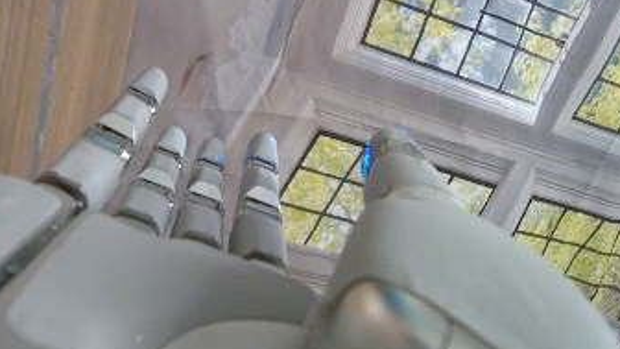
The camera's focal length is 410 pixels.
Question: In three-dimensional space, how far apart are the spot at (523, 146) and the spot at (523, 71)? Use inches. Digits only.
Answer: 4.0

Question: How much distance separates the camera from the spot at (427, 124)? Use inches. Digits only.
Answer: 23.8

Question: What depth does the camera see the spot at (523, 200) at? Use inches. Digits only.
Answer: 27.3

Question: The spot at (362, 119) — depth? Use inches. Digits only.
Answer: 22.9

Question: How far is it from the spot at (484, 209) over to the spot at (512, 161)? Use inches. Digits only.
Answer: 2.9

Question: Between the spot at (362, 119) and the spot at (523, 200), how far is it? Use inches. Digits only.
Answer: 11.2

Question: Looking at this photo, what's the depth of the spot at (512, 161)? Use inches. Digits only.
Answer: 26.1

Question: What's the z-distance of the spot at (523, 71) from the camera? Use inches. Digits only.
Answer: 24.3

